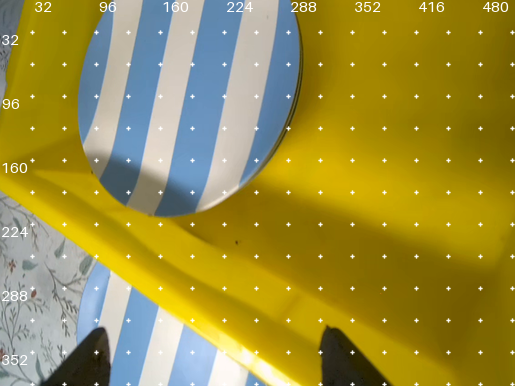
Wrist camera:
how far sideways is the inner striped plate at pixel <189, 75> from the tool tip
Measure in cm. left 1.9
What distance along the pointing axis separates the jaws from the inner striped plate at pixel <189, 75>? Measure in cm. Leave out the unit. 18.4
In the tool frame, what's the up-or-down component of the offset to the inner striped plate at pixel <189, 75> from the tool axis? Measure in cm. up 4.3
